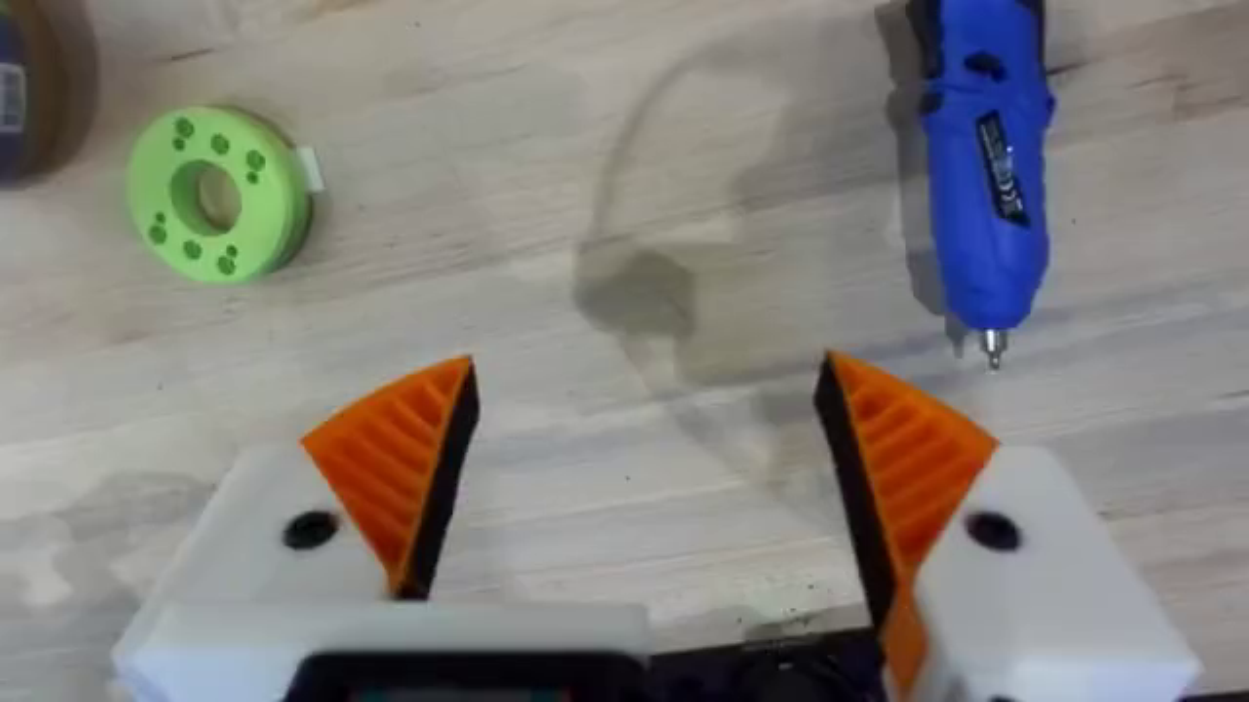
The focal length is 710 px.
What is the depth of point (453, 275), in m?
0.378
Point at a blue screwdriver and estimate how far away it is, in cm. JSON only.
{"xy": [986, 106], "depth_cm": 29.7}
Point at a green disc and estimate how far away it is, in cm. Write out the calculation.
Pixel: (201, 139)
Opposite edges: (129, 195), (307, 195)
Apparent size = 307 - 129 = 178 px
Actual size ≈ 9.0 cm
Distance from the camera = focal length · actual size / apparent size = 710 · 9.0 / 178 = 35.9 cm
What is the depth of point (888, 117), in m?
0.340
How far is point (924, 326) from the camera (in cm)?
36.3
